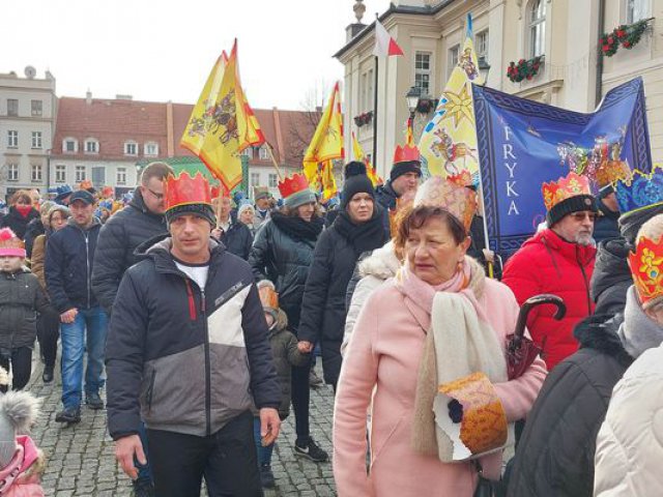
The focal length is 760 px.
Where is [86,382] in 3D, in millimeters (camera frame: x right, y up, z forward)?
(-2280, -1249, 7102)

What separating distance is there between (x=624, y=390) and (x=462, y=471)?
4.21 ft

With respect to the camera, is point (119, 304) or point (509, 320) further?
point (119, 304)

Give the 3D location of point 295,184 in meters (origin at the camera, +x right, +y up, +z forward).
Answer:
(-0.29, 0.52, 6.20)

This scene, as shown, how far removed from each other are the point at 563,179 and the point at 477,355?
176cm

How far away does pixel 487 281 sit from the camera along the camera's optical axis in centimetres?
290

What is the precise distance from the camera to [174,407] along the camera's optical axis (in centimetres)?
335

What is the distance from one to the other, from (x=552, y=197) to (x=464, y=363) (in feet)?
5.79

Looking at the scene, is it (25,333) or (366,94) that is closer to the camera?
(25,333)

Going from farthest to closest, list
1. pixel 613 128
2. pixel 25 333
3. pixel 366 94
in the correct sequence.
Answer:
pixel 366 94 > pixel 25 333 > pixel 613 128

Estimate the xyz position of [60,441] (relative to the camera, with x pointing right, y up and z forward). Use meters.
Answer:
(-2.12, -1.51, 5.97)

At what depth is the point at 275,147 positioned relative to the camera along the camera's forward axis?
232ft

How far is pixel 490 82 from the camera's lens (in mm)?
22875

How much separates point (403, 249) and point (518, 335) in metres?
0.58

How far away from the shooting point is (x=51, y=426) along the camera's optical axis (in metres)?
6.39

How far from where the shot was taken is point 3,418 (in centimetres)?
324

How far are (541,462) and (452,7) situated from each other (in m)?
27.1

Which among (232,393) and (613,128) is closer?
(232,393)

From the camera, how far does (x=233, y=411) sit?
3459mm

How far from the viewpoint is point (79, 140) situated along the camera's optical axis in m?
71.2

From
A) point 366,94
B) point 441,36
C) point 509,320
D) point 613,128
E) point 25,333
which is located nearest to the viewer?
point 509,320

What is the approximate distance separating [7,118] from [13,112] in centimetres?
82

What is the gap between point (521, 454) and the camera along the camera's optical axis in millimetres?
2014
